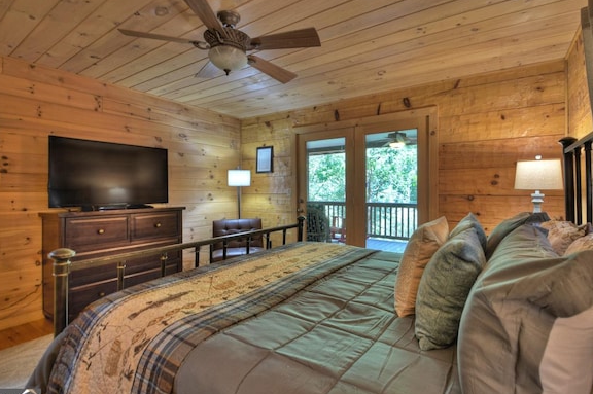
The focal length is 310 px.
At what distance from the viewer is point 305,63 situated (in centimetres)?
276

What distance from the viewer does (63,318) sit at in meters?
1.42

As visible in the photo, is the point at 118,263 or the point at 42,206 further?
the point at 42,206

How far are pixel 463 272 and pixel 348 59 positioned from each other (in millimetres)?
2238

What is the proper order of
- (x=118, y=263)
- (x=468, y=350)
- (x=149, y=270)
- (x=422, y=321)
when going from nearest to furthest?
(x=468, y=350), (x=422, y=321), (x=118, y=263), (x=149, y=270)

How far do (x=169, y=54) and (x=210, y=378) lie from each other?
2.53 metres

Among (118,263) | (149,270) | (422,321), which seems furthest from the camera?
(149,270)

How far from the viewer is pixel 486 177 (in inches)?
118

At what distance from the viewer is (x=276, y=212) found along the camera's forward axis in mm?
4558

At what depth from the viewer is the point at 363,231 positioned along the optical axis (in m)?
3.79

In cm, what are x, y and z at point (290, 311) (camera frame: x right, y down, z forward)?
(-2, 47, 127)

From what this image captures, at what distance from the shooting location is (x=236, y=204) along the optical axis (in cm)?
491

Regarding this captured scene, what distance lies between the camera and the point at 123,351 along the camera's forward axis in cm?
110

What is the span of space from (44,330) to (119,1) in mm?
2759

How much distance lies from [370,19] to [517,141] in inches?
76.1

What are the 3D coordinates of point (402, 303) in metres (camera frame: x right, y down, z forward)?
(0.43, 0.43, 1.23)

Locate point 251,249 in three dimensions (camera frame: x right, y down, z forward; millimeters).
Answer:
(-558, 656, 3869)

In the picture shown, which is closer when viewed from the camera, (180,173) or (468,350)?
(468,350)

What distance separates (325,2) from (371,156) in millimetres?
2131

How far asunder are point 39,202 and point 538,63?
4.81 meters

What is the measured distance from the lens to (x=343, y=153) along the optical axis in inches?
155

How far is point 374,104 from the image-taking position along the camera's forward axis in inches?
144

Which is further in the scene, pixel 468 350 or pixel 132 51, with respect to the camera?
pixel 132 51
